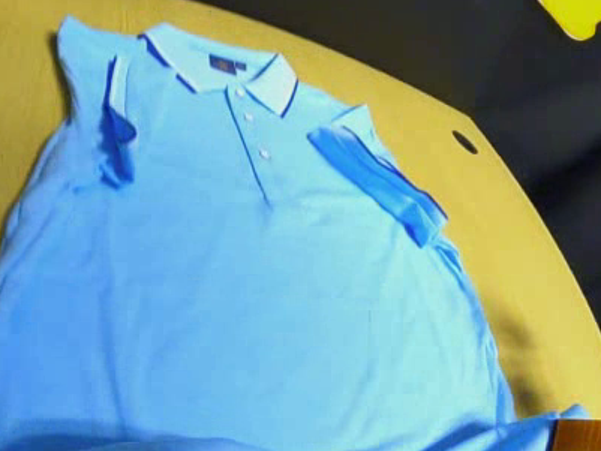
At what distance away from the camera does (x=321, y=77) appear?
0.61 m

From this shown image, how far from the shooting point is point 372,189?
42.2cm

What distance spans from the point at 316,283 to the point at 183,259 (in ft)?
0.29

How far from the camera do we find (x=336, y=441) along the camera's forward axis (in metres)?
0.22

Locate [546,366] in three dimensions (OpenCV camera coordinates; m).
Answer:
(0.268, 0.151, 0.445)

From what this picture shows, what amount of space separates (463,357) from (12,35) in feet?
1.55

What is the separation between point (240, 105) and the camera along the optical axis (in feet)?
1.39

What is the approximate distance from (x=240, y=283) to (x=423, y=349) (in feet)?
0.47

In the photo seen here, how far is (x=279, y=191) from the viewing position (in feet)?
1.15

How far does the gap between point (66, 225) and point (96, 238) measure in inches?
0.68

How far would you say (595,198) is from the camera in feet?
2.79

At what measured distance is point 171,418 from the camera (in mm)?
182

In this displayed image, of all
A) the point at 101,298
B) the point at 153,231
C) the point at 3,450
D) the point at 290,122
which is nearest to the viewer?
the point at 3,450

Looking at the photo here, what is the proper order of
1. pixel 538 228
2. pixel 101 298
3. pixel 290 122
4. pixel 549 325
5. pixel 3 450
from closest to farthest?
pixel 3 450 < pixel 101 298 < pixel 290 122 < pixel 549 325 < pixel 538 228

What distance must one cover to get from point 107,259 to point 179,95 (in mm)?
217

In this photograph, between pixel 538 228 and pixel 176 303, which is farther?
pixel 538 228

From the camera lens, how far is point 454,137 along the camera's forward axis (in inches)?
30.70

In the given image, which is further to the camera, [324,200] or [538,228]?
[538,228]

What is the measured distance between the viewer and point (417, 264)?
0.39 meters

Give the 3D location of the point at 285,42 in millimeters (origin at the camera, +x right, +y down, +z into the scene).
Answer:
(-9, -290, 634)

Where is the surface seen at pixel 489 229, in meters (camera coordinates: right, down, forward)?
(0.238, -0.001, 0.577)

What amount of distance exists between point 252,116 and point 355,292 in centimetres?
20.5
